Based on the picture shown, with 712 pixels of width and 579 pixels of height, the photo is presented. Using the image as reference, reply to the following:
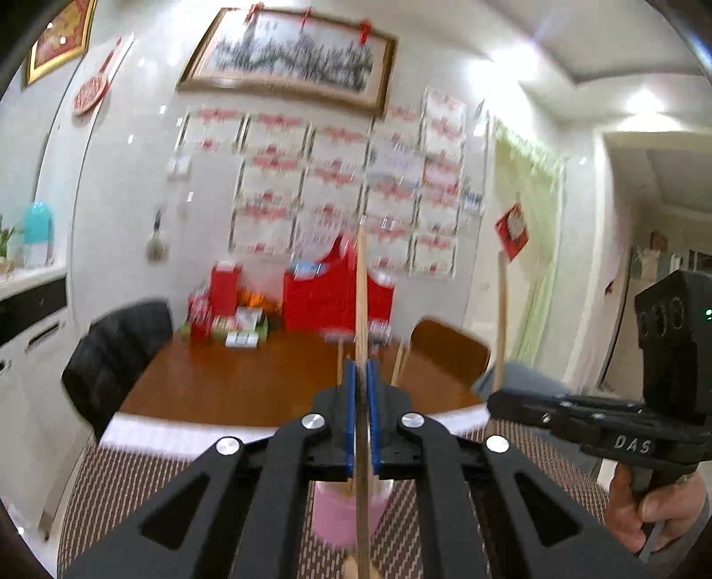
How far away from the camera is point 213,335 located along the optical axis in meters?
0.77

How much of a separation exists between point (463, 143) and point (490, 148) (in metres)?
0.23

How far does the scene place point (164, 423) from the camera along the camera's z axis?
35.5cm

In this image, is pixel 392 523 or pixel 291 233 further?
pixel 291 233

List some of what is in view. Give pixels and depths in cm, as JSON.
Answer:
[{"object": "wooden chopstick", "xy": [362, 290], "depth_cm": 14.7}, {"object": "pink cup", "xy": [332, 512], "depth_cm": 20.8}]

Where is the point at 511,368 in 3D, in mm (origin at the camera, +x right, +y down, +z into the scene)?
(447, 205, 700)

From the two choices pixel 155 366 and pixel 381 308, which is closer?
pixel 155 366

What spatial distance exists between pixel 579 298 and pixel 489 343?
2.812 ft

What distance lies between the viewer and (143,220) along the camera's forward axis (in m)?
0.83

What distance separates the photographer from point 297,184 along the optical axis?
1.04m

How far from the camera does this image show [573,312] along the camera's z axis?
5.487 feet

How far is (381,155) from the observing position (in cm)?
113.1

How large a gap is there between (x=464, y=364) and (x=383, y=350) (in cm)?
30.0

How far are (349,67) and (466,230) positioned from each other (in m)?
1.05

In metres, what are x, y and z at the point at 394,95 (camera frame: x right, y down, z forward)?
(0.171, -1.002, 1.075)

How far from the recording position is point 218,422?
415 millimetres

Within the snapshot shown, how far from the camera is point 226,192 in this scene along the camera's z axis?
944mm

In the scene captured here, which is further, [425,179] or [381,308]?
[425,179]
